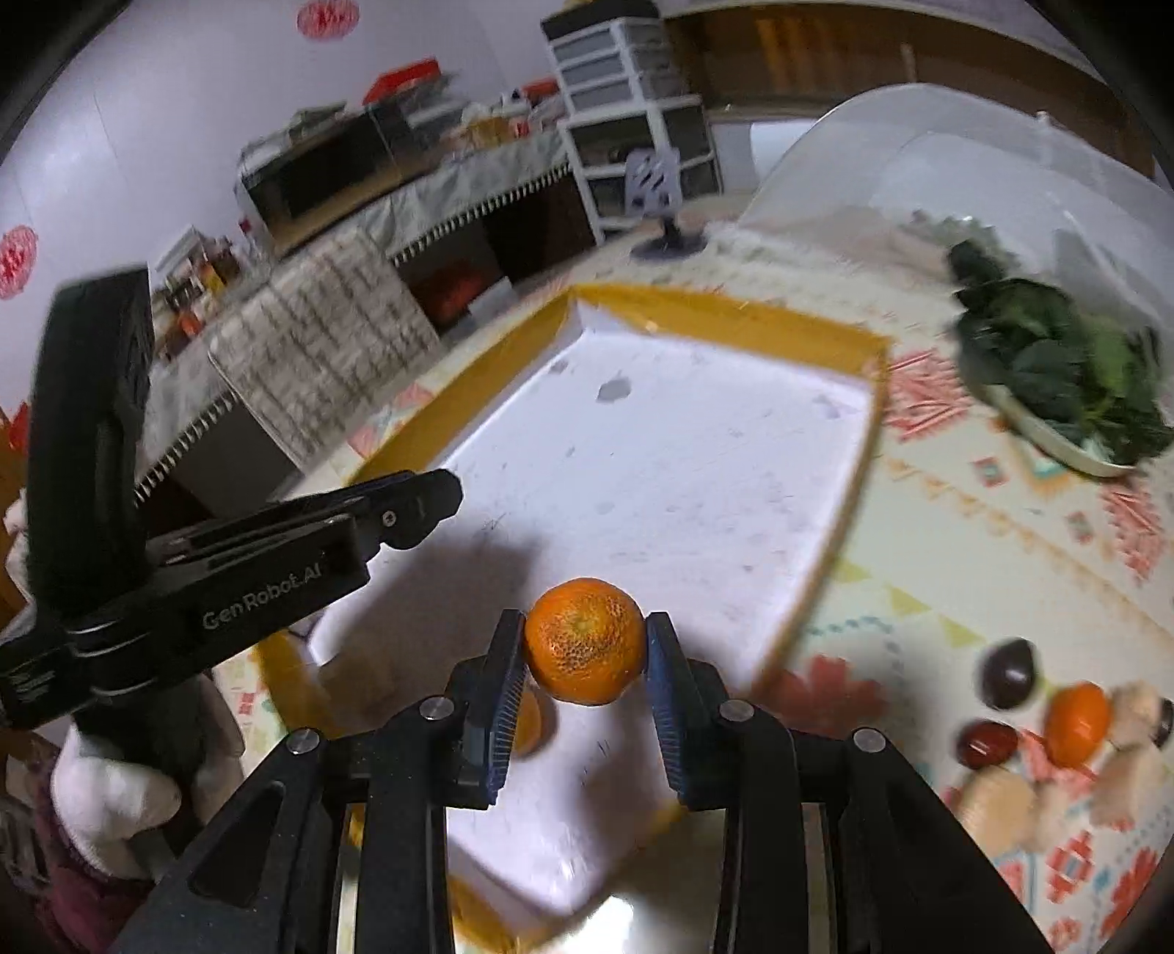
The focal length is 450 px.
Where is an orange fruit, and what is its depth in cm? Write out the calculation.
Location: (585, 627)
Endpoints: (525, 641), (644, 641)
Size in the image = 644 - 525 = 119 px
Physical size ≈ 3.0 cm
Distance from the camera = focal length × physical size / size in the image = 450 × 3.0 / 119 = 11.3 cm
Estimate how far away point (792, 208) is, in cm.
33.0
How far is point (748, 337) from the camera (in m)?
0.253
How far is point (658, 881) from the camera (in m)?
0.117
